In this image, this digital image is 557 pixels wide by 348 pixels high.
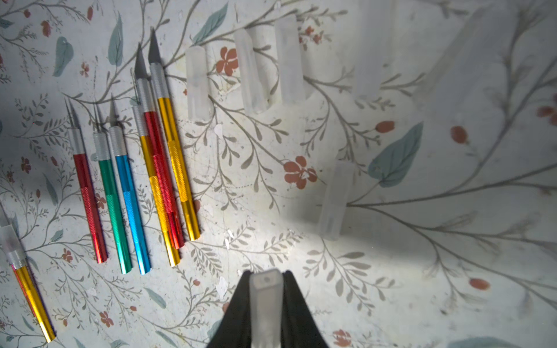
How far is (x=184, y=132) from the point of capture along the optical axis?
13.4 centimetres

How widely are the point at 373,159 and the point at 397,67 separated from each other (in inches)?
1.66

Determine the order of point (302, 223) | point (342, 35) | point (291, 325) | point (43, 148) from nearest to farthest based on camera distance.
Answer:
point (291, 325)
point (342, 35)
point (302, 223)
point (43, 148)

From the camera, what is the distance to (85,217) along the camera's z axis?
18.3 centimetres

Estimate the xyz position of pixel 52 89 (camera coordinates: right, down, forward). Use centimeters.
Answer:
(-18.7, -6.5, 16.7)

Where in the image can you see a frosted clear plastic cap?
(266, 304)

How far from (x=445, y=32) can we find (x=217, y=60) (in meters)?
0.114

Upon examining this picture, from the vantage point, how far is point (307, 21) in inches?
3.96

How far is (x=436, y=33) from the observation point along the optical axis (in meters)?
0.086

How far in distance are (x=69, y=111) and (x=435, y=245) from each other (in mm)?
276

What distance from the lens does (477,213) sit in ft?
0.306

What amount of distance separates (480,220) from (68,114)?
0.936 feet

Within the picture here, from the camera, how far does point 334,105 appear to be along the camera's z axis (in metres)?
0.104

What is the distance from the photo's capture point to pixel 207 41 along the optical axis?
0.118 m

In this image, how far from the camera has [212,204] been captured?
5.43 inches

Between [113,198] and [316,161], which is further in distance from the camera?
[113,198]

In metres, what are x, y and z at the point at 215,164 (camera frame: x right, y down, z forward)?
(-0.037, -0.004, 0.132)

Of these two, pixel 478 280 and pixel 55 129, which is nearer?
pixel 478 280
